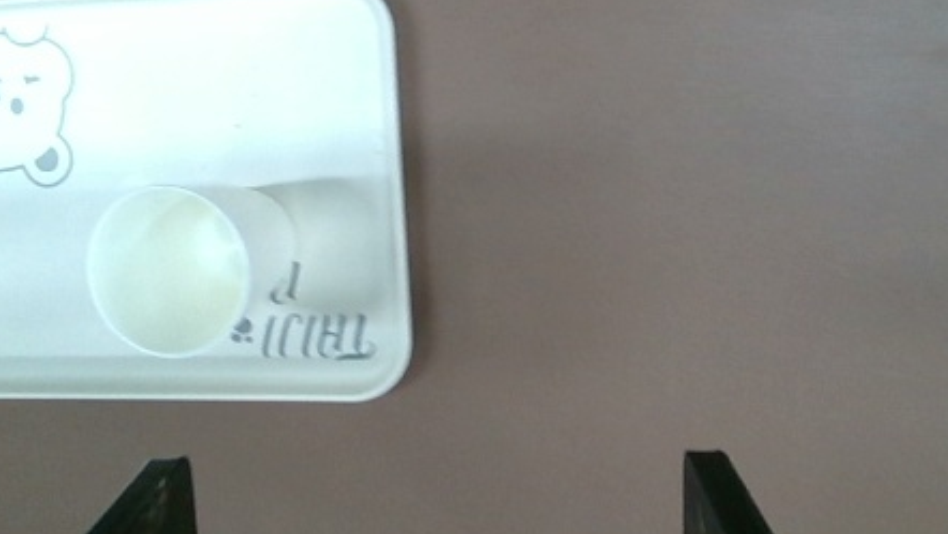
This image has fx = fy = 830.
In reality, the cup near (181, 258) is 93 millimetres wide.
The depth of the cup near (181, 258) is 427 millimetres.
